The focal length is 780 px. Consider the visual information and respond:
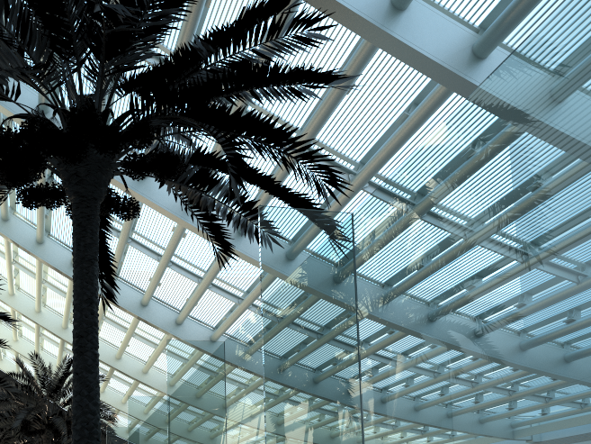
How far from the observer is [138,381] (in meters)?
24.5

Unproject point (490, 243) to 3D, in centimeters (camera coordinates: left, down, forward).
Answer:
(-70, 9, 296)

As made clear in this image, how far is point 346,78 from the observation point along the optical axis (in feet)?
21.9

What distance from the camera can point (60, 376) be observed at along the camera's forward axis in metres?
24.3

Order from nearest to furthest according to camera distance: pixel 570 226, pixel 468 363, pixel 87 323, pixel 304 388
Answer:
pixel 570 226 → pixel 468 363 → pixel 304 388 → pixel 87 323

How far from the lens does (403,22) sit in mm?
8544

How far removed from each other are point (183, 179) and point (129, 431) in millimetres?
2983

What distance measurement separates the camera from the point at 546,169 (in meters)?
2.71

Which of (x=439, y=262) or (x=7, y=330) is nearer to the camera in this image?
(x=439, y=262)

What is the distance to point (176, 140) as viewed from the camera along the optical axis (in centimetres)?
916

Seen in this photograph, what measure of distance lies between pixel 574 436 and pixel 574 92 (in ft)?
3.46

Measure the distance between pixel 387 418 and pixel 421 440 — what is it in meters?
0.35

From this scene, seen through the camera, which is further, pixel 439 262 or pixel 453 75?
pixel 453 75

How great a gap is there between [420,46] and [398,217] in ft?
16.8

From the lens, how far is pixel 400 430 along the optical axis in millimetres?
3439

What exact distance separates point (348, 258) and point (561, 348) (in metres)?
1.75

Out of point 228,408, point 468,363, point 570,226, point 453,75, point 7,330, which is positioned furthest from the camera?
point 7,330

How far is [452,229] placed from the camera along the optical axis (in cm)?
324

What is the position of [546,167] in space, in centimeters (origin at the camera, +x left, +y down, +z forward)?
(-81, -16, 272)

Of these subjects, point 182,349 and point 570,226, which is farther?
point 182,349

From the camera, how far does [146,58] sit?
23.7 feet

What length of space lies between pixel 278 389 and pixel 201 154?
4333 millimetres

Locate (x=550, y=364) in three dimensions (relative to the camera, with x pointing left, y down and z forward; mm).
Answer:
(-814, 450, 2529)
